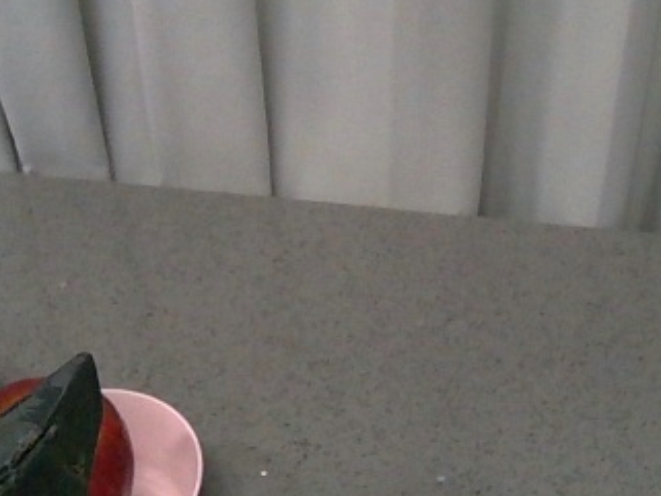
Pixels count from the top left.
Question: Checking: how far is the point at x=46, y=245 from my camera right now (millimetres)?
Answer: 648 mm.

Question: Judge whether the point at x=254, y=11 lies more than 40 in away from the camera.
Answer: no

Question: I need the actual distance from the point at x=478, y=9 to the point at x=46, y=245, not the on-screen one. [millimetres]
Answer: That's roughly 378 mm.

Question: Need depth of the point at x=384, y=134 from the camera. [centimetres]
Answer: Somewhere near 65.3 cm.

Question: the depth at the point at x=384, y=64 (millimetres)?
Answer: About 615 mm.

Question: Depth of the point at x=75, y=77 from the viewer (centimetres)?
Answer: I'd estimate 66.0 cm.

